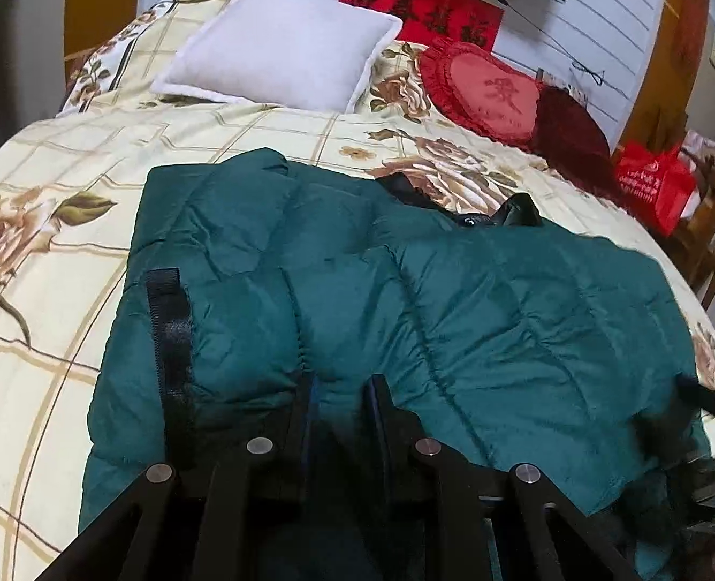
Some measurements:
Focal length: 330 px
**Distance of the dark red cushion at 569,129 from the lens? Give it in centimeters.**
Approx. 84.8 centimeters

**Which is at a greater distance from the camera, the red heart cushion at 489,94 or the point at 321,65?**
The red heart cushion at 489,94

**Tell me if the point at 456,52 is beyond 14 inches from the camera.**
Yep

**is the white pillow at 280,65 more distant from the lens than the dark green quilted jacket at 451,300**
Yep

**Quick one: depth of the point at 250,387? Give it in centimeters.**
Approx. 10.4 centimeters

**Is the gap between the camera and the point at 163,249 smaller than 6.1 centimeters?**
Nope

